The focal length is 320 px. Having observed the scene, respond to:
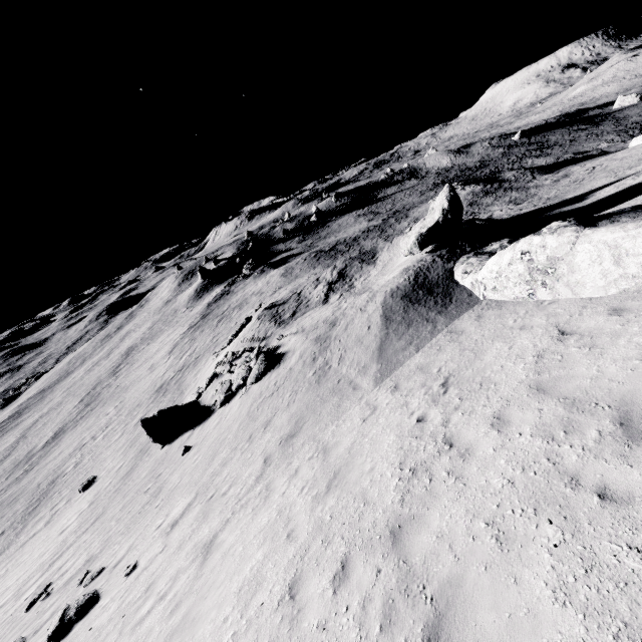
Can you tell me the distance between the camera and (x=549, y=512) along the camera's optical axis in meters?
4.40

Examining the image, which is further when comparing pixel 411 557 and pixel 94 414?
pixel 94 414

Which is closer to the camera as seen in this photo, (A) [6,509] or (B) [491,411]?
(B) [491,411]

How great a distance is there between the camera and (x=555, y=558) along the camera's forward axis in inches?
153

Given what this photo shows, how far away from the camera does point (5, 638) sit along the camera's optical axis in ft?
40.8

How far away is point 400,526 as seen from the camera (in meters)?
5.71

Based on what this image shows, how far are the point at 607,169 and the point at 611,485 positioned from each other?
33.8 metres

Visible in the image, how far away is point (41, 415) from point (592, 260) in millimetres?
80880

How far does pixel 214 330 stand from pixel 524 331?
4052 cm

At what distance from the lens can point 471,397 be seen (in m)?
7.81

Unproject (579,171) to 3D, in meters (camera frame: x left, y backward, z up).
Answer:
(-26.43, -32.84, 15.34)

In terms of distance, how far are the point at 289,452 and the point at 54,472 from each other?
124 ft

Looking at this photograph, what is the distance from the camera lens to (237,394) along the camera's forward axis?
62.6 ft

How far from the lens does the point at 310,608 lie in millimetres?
5332

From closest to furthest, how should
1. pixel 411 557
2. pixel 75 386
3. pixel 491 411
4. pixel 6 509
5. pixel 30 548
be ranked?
pixel 411 557 < pixel 491 411 < pixel 30 548 < pixel 6 509 < pixel 75 386

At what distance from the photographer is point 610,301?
26.5 ft

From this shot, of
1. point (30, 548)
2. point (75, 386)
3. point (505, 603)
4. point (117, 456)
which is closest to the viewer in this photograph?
point (505, 603)

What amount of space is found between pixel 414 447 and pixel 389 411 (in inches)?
85.5

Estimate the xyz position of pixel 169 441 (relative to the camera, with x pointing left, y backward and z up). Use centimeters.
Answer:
(1024, -2162, -814)

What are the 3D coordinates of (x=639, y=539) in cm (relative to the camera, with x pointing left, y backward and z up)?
(-354, -357, -242)

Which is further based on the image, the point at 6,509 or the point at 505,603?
the point at 6,509

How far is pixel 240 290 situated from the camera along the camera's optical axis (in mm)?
59531

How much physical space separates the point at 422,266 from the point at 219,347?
25.2 metres
